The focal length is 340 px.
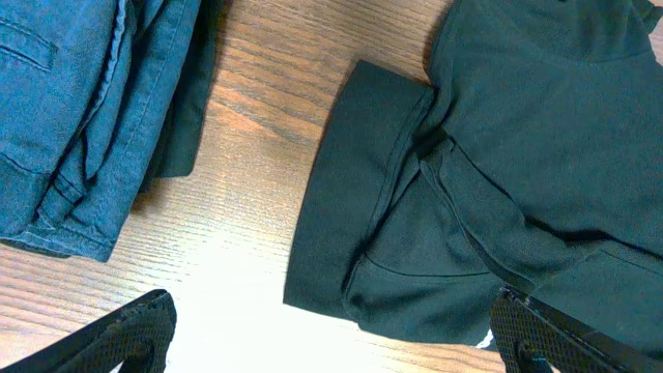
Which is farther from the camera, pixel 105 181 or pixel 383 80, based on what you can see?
pixel 383 80

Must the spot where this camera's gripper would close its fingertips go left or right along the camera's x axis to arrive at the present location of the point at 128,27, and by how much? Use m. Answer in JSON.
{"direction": "left", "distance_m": 0.103}

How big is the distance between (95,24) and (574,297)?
41.8 centimetres

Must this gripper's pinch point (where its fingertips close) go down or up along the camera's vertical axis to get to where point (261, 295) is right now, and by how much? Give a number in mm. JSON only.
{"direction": "down", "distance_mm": 54}

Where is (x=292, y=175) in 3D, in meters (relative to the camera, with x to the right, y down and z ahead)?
(-0.035, -0.009, 0.276)

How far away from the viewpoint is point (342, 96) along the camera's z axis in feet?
0.923

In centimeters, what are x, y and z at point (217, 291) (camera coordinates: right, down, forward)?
(-9.4, 8.3, 26.5)

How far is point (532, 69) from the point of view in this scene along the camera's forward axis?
0.311 m

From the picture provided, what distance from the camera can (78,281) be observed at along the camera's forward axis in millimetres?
249

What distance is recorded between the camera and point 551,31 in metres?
0.311

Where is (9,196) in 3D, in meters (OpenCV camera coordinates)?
(-0.168, 0.005, 0.172)

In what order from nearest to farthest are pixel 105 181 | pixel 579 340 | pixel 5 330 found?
pixel 579 340, pixel 105 181, pixel 5 330

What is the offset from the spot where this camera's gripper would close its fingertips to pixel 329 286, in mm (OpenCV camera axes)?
(-3, 48, 180)

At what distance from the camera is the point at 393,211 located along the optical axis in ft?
0.930

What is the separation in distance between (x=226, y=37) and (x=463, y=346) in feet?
1.093

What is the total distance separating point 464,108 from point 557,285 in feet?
0.618

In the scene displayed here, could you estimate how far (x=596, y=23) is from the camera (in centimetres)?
31.6

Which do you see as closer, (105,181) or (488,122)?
(105,181)

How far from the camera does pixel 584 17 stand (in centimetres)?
31.4

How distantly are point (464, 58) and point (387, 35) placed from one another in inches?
2.84

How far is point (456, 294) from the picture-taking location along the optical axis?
0.292m

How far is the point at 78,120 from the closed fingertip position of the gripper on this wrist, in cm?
16.6

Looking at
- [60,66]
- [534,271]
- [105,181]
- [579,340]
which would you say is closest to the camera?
[579,340]

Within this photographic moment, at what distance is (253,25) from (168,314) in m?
0.245

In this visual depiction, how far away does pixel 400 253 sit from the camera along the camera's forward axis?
0.280 meters

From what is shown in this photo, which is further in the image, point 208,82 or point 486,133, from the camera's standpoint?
point 486,133
